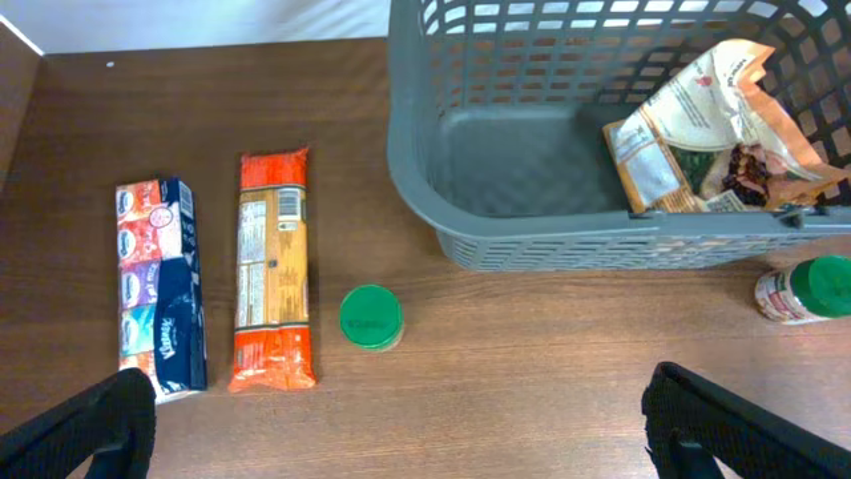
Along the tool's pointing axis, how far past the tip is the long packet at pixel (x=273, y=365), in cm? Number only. 30.5
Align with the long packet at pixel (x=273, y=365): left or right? left
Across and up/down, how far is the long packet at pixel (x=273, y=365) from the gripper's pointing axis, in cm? 17.4 to the left, then 27.0 down
